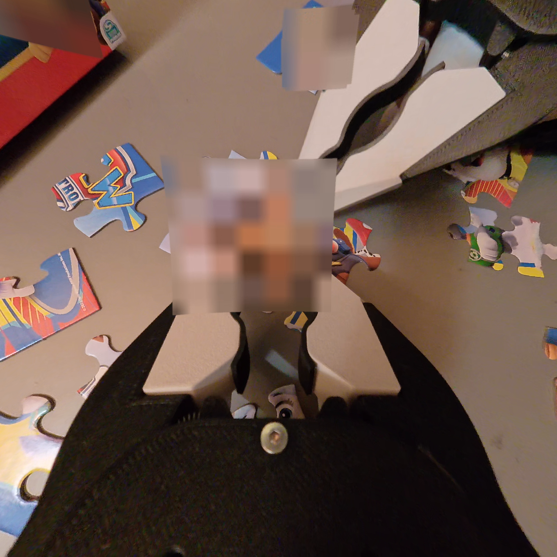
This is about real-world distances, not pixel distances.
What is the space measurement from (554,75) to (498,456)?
0.189m

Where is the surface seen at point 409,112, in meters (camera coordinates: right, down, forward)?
(0.055, -0.070, 0.098)

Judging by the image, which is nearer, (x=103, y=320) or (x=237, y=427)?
(x=237, y=427)

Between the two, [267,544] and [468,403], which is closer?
[267,544]

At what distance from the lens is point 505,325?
0.520 feet

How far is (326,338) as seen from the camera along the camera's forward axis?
0.079m

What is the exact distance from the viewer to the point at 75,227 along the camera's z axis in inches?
5.85

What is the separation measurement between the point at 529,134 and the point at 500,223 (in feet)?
0.307

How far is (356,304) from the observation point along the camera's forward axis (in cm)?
9.4

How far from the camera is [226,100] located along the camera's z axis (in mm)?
179

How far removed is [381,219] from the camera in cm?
16.9

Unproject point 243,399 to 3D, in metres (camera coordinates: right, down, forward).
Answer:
(-0.020, 0.070, 0.135)

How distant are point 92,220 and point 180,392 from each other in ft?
0.473

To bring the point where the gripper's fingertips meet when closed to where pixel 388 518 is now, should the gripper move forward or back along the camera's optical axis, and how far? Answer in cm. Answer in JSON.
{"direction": "back", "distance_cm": 11.3}

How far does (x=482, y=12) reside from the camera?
0.278 ft

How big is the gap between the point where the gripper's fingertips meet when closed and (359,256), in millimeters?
57

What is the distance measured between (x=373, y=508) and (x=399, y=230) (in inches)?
6.41

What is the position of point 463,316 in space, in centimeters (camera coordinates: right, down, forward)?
(12.5, 2.5, 15.8)

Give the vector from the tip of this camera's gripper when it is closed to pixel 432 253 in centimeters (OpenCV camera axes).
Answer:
(10.9, -0.3, 1.3)

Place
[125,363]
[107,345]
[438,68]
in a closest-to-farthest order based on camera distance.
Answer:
[125,363]
[438,68]
[107,345]

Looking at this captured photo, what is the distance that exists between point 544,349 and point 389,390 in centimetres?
17.6

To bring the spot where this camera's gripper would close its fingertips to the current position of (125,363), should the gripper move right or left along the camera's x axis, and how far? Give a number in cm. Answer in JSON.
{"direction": "left", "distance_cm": 4.6}

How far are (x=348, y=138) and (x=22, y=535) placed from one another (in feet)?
0.527

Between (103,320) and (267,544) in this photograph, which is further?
(103,320)

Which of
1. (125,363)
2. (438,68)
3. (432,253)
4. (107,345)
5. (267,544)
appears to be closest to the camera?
(267,544)

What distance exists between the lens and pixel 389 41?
9.7cm

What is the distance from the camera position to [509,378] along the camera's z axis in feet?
0.494
